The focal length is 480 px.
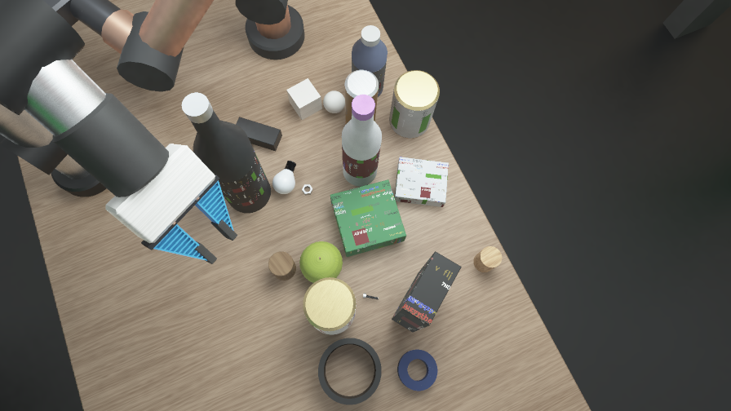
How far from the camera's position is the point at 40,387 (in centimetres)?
130.3

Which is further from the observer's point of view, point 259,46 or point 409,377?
point 259,46

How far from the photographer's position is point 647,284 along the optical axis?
4.720 ft

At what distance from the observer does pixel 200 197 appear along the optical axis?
1.652 feet

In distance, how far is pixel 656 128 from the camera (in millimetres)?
1598

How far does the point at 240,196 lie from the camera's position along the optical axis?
73.7 cm

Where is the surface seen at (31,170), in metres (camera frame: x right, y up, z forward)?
(-0.575, 0.060, 0.829)

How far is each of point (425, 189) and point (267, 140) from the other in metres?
0.285

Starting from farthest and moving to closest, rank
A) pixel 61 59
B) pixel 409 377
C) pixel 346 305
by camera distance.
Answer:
pixel 409 377 → pixel 346 305 → pixel 61 59

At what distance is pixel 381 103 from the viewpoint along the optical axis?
88.9 centimetres

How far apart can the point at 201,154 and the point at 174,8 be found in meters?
0.222

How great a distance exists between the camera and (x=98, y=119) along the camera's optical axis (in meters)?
0.410

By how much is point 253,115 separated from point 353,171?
234mm

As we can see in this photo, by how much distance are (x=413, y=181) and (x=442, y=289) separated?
24.8 centimetres

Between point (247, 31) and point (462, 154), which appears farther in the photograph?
point (462, 154)

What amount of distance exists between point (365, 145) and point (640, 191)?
3.964 ft

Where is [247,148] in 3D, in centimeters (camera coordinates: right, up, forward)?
(-15.9, 7.7, 64.9)

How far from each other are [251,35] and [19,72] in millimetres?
559

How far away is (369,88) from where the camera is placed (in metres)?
0.746

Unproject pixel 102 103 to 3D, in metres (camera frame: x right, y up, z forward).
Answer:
(-0.227, 0.088, 0.416)

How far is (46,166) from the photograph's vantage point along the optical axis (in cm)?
69.2

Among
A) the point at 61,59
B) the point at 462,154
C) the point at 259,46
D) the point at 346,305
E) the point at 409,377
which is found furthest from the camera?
the point at 462,154
